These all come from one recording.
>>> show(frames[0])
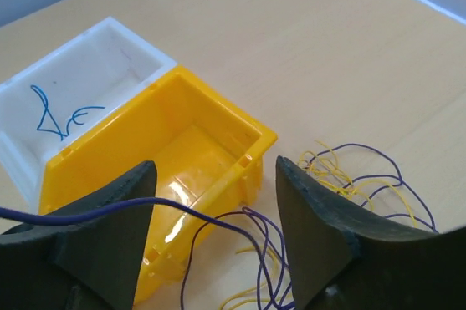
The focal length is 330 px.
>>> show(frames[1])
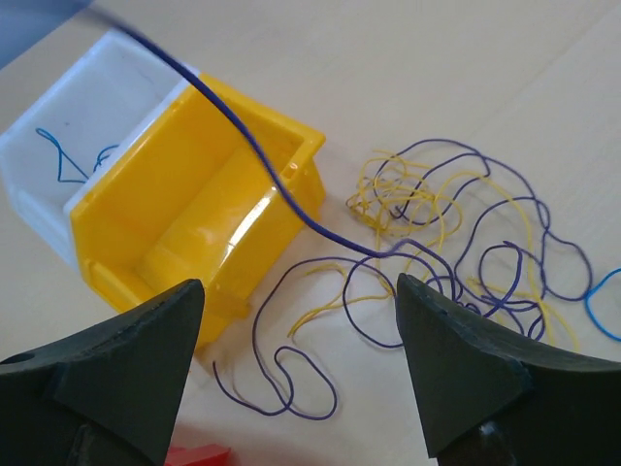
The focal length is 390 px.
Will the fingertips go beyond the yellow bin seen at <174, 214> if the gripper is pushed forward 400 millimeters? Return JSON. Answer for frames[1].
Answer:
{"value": true}
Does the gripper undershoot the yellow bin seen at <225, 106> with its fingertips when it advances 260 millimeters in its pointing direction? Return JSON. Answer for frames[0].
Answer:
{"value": false}
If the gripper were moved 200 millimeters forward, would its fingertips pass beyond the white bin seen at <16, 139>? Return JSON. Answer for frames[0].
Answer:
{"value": true}
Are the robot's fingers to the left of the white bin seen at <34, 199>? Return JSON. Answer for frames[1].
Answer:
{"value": false}
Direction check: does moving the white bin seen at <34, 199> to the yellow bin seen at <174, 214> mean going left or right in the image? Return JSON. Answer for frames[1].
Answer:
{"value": "right"}
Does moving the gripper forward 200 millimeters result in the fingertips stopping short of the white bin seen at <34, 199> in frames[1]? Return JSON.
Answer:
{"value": false}
